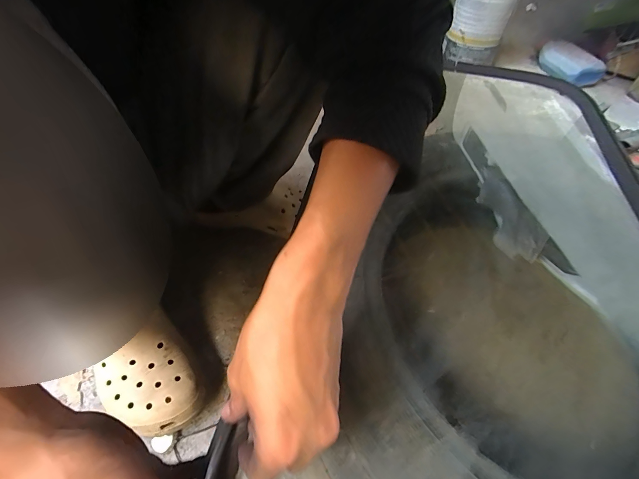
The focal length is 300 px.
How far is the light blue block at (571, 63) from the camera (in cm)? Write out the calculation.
Edges: (540, 50), (603, 76)
True size: about 19.8 cm
Apparent size = sqrt((603 - 540)^2 + (76 - 50)^2) = 68 px
Distance from the camera = focal length * true size / apparent size = 300 * 19.8 / 68 = 87.4 cm
